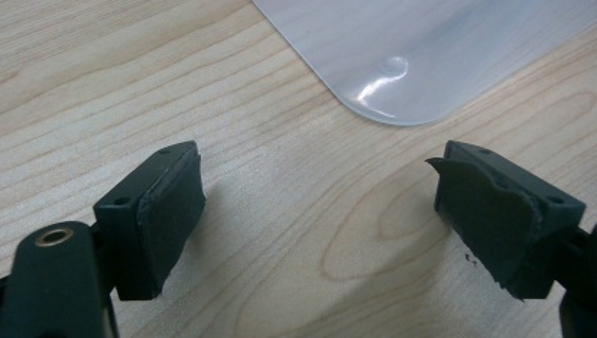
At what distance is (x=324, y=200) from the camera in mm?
106

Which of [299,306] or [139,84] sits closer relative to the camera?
[299,306]

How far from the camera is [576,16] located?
0.14 meters

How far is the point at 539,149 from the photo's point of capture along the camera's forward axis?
0.12 m

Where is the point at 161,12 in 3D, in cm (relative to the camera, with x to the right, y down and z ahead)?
(-6.2, -7.1, 14.1)

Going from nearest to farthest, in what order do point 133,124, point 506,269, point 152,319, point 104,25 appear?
point 506,269
point 152,319
point 133,124
point 104,25

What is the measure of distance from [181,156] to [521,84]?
0.439 feet

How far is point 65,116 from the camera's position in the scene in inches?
4.64

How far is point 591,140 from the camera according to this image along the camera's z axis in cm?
11.8

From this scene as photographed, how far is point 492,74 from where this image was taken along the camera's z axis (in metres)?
0.13

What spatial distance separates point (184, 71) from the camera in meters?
0.13

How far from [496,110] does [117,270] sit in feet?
0.45

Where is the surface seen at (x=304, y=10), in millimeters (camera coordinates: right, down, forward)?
(3, -72, 142)

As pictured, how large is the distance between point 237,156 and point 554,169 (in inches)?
4.49

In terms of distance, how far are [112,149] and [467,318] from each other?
13.0 centimetres

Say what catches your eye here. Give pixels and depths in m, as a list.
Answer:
- box (412, 55): 0.132 m

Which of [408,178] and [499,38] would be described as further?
[499,38]

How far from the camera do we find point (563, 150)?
11.6 cm
